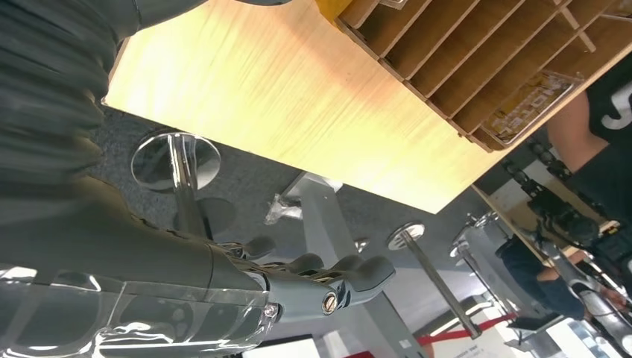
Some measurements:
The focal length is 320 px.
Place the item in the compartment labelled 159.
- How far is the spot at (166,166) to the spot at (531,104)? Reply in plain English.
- Measured in 3D, the distance from the spot at (166,166) to the spot at (531,104) is 121 centimeters.
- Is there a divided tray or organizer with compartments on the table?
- Yes, there is.
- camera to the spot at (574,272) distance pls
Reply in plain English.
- The z-distance from the camera to the spot at (574,272) is 165 centimeters.
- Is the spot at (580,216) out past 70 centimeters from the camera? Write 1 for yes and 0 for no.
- 1
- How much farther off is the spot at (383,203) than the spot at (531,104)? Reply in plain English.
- With the spot at (531,104) set to zero depth, the spot at (383,203) sits at 185 centimeters.
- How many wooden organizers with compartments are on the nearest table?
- There is one wooden organizer on the nearest table.
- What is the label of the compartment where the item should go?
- 159
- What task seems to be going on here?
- Possibly sorting items into compartments
